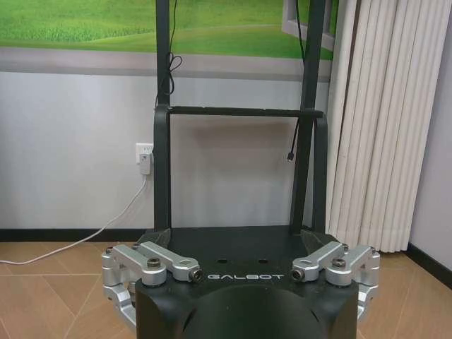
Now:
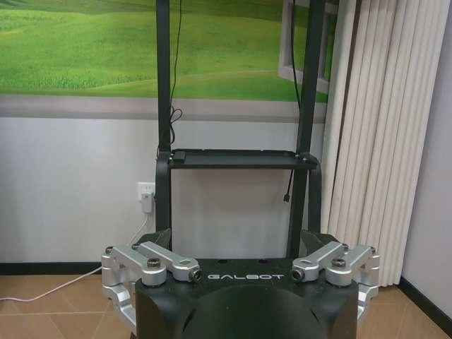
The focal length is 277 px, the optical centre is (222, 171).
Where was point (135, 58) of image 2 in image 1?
[132, 10]
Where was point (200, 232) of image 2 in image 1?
[201, 197]
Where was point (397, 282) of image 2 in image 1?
[404, 249]
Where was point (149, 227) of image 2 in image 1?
[147, 191]
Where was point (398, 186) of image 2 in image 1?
[407, 145]
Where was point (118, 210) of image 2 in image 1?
[115, 173]
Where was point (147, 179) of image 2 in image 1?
[145, 139]
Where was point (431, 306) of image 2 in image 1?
[441, 269]
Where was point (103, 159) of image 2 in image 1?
[99, 118]
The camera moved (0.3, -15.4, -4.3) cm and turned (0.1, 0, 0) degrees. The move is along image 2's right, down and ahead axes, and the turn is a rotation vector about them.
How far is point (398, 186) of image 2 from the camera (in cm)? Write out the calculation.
Same point in image 1: (407, 145)
Lens distortion: small
Corrected for the turn = (407, 145) rotated by (-0.1, 0, 0) degrees = (407, 145)
Parallax in y = 145 - 186 = -41 px
Pixels from centre = 145 - 171 = -26 px
Depth = (focal length * move down - pixels from centre * move ahead) / parallax = (277 * (-15.4) - (-26) * (-4.3)) / (-41) = (-4265.8 - 111.8) / (-41) = -4377.6 / (-41) = 106.8 cm
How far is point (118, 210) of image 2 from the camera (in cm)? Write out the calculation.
Same point in image 1: (115, 173)
Lens distortion: small
Corrected for the turn = (115, 173) rotated by (-0.1, 0, 0) degrees = (115, 173)
Parallax in y = 173 - 210 = -37 px
Pixels from centre = 173 - 171 = 2 px
Depth = (focal length * move down - pixels from centre * move ahead) / parallax = (277 * (-15.4) - 2 * (-4.3)) / (-37) = (-4265.8 - (-8.6)) / (-37) = -4257.2 / (-37) = 115.1 cm
